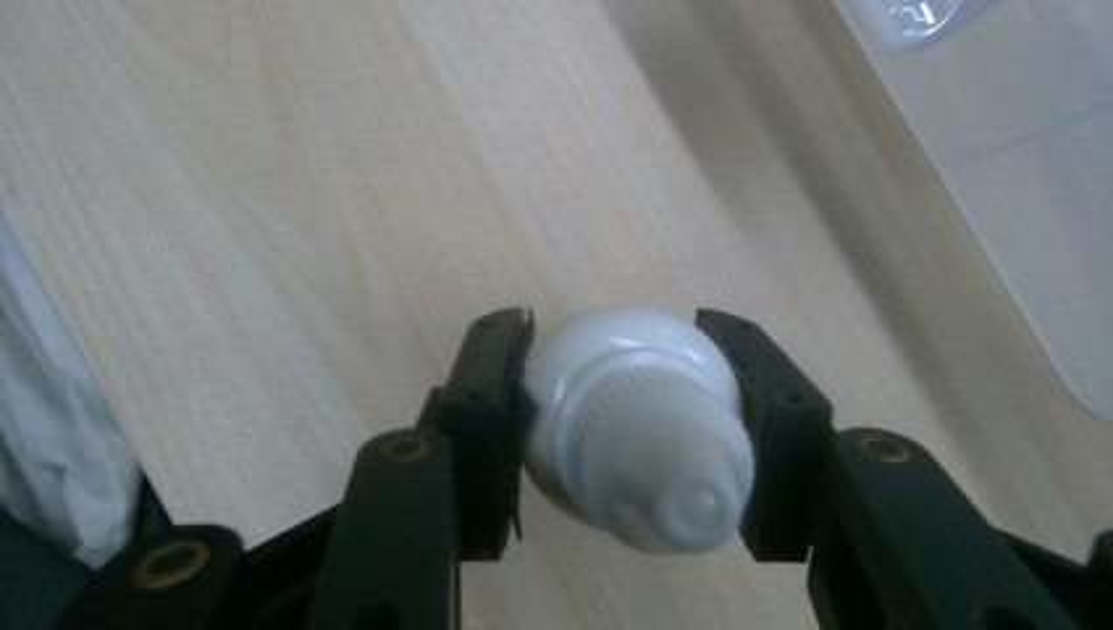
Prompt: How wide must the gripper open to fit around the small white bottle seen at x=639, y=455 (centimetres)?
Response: approximately 3.0 centimetres

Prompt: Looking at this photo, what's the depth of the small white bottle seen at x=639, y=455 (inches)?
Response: approximately 2.7 inches

